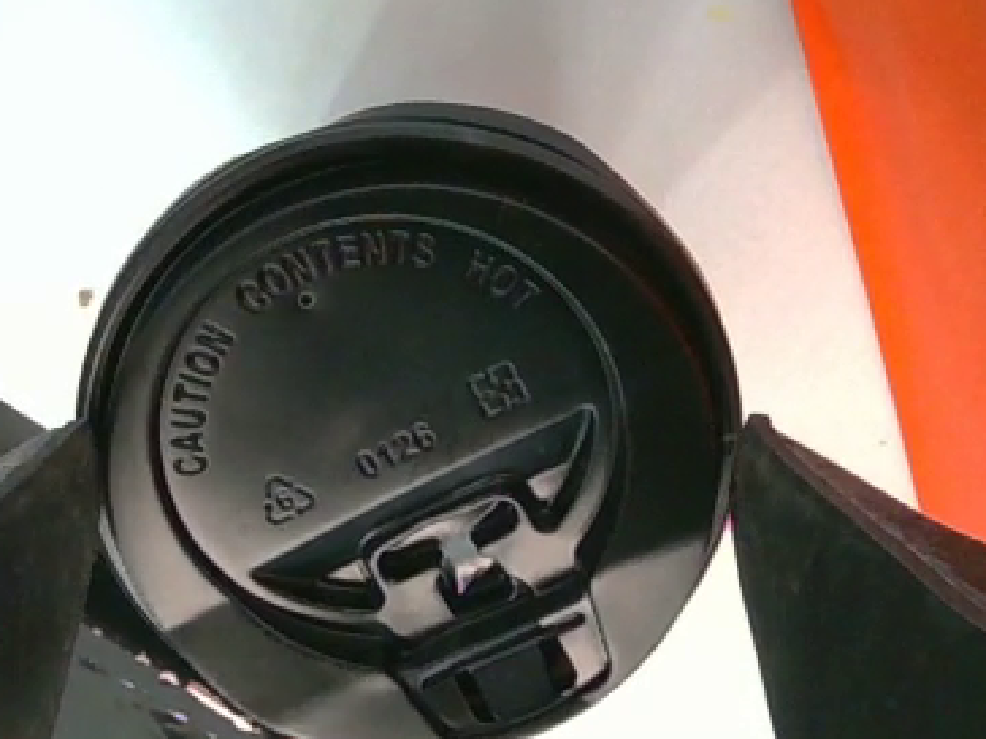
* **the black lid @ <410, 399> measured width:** 8.3 cm
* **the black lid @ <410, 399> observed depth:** 14.4 cm
